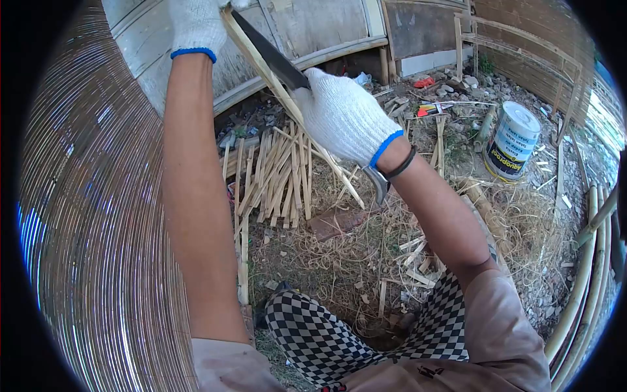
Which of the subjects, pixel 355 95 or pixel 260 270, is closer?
pixel 355 95

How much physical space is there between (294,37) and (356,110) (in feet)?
4.357

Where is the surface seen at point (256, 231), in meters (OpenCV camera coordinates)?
(-0.366, 0.192, 0.984)

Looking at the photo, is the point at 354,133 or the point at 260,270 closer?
the point at 354,133

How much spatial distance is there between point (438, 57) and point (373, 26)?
1125 mm

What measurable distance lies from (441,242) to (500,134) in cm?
101.8

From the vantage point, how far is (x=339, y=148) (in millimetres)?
197

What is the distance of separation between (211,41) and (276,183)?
97.7 centimetres

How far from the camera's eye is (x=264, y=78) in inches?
9.11

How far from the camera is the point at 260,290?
0.793m

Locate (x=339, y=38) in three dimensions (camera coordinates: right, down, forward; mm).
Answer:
(97, -1188, 1192)

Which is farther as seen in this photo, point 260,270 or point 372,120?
point 260,270

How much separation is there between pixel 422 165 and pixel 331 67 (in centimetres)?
252.1

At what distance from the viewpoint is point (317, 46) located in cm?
117.1

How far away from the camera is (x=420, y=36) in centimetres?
140.6

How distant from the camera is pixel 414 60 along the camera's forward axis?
1634mm

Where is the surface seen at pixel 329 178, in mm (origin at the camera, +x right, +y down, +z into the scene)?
(15, -85, 1075)

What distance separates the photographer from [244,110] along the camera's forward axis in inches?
86.83

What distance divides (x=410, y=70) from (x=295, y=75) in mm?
2062

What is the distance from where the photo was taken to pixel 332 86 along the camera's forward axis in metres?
0.188

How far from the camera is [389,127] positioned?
7.30 inches
